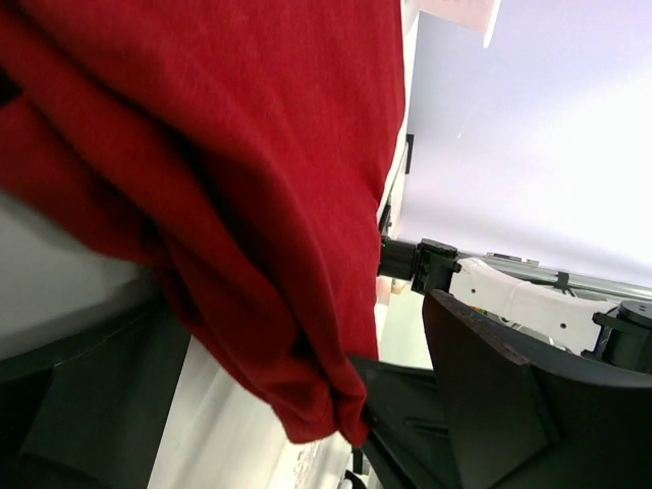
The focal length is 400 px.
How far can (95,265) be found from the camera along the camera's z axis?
103 millimetres

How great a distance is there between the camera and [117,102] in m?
0.070

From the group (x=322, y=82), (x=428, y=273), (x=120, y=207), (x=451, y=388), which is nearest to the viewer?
(x=120, y=207)

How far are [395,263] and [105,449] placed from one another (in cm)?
56.6

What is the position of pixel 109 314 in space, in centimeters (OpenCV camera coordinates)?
(-5.9, 1.8, 11.1)

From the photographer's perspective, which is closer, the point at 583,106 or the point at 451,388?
the point at 451,388

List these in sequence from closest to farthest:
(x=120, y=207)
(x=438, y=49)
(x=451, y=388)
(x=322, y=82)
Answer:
(x=120, y=207)
(x=451, y=388)
(x=322, y=82)
(x=438, y=49)

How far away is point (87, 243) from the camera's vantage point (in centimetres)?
9.0

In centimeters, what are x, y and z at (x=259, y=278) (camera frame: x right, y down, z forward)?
(-1.6, 0.7, 10.2)

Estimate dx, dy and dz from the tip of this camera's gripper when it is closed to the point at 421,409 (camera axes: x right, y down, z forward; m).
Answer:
(0.047, 0.048, 0.014)

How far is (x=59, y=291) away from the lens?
94 mm

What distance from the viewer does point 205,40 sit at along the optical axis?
93 mm

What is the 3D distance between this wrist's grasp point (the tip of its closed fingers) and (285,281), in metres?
0.046

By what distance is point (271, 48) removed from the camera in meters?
0.122

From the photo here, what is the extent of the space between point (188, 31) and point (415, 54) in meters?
0.729

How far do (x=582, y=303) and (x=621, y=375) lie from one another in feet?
1.531

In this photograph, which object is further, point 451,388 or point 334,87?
point 334,87

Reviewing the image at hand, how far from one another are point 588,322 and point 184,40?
50.7cm

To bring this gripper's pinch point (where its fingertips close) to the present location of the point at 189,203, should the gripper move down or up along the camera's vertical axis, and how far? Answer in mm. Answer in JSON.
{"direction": "up", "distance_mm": 27}

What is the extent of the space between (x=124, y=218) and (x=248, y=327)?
43 mm

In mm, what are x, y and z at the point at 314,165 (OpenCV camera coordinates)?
(-3, -34, 160)

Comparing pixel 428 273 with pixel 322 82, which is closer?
pixel 322 82

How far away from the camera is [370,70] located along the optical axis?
0.199 m

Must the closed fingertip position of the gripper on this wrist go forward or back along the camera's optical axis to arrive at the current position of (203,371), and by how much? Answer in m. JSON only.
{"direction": "forward", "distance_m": 0.022}

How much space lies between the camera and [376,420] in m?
0.159

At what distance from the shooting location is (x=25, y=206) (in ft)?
0.268

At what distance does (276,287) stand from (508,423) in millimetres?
63
